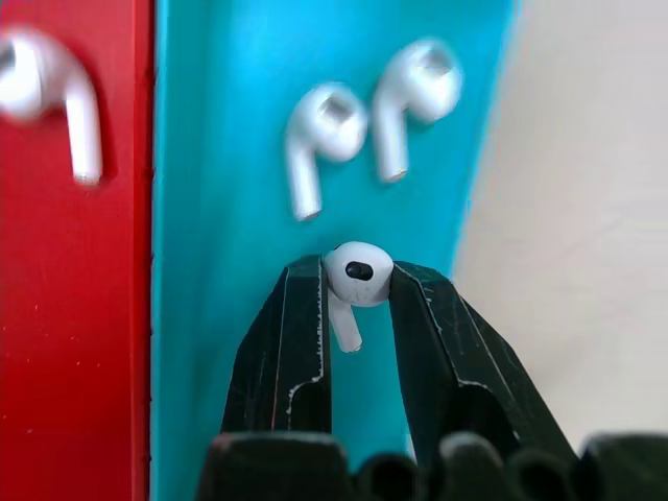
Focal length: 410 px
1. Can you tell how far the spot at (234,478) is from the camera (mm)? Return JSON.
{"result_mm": 44}
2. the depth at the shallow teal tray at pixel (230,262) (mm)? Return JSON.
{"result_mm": 104}
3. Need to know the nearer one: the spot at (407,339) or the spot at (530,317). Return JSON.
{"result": "spot at (407,339)"}
